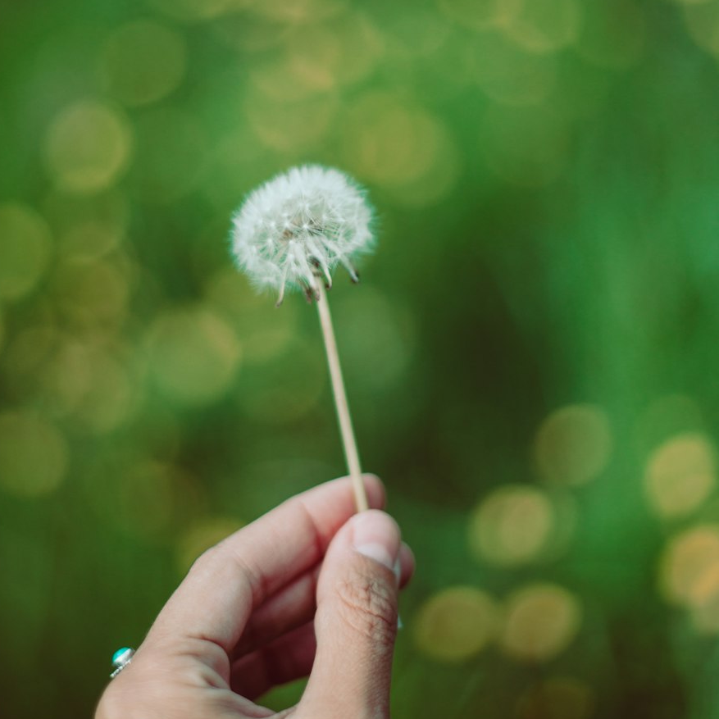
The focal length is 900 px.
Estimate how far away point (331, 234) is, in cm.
25.6
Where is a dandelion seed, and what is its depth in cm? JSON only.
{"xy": [308, 258], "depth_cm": 25.5}
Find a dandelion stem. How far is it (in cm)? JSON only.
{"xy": [340, 397], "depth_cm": 23.2}
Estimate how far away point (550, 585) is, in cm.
31.6
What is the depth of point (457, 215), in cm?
33.1
